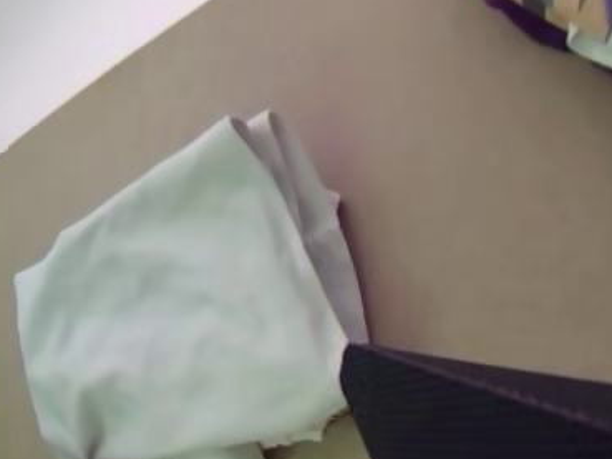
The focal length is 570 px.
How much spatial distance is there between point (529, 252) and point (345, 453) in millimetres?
162

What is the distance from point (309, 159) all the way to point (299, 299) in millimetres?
106

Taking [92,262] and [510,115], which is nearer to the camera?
[510,115]

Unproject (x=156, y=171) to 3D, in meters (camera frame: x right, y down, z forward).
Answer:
(-0.093, -0.036, 0.347)

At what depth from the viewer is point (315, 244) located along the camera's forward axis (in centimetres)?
33.5

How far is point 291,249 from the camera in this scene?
32.2cm

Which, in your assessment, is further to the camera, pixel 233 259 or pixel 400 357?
pixel 233 259

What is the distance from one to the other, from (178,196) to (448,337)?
7.22 inches

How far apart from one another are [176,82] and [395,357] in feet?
1.33

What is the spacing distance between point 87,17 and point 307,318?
0.39m

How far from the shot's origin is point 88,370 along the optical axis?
380 mm

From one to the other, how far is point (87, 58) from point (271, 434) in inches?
17.51

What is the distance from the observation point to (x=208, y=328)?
33.3 centimetres

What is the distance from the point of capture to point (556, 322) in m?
0.29

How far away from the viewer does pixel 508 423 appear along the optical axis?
0.212 feet

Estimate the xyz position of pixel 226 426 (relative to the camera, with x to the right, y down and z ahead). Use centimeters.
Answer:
(-4.3, 11.6, 31.9)

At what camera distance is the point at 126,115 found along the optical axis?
0.48 metres

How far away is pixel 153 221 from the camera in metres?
0.35

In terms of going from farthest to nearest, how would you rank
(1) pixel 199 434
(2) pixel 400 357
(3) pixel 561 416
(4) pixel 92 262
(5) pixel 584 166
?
1. (4) pixel 92 262
2. (1) pixel 199 434
3. (5) pixel 584 166
4. (2) pixel 400 357
5. (3) pixel 561 416

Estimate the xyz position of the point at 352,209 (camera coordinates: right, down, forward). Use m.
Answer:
(0.030, -0.012, 0.360)

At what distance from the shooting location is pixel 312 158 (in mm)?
380

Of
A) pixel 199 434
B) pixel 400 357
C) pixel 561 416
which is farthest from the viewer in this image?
pixel 199 434

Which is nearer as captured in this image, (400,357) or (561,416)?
(561,416)
